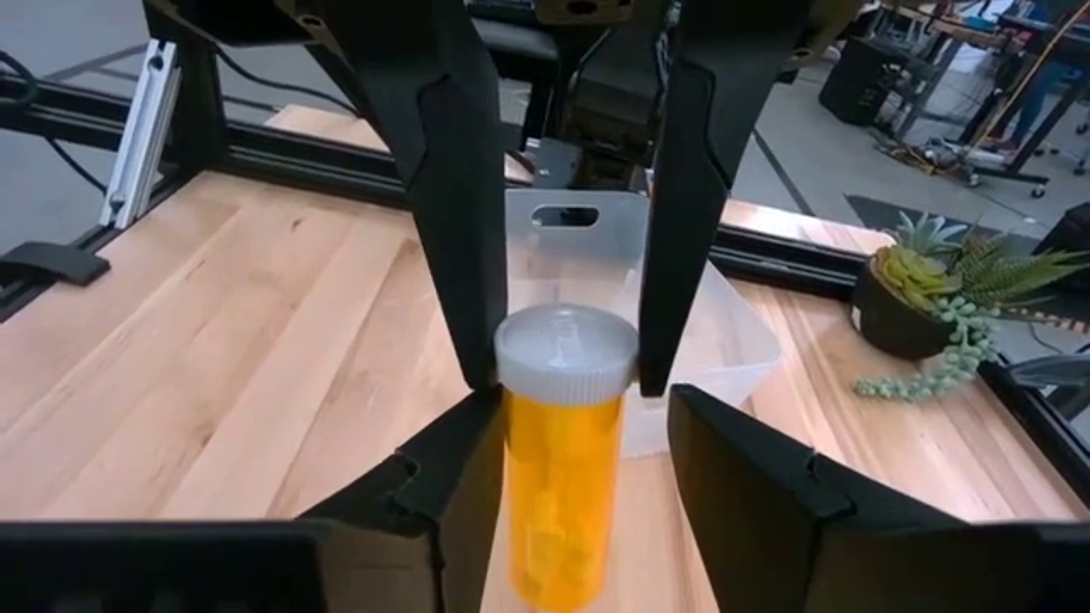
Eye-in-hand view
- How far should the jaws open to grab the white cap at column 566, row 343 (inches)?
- around 0.9 in
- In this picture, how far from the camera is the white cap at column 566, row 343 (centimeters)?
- around 9.9 cm
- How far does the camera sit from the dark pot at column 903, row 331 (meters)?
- around 0.458 m
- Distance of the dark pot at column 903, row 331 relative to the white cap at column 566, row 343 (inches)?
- around 18.4 in
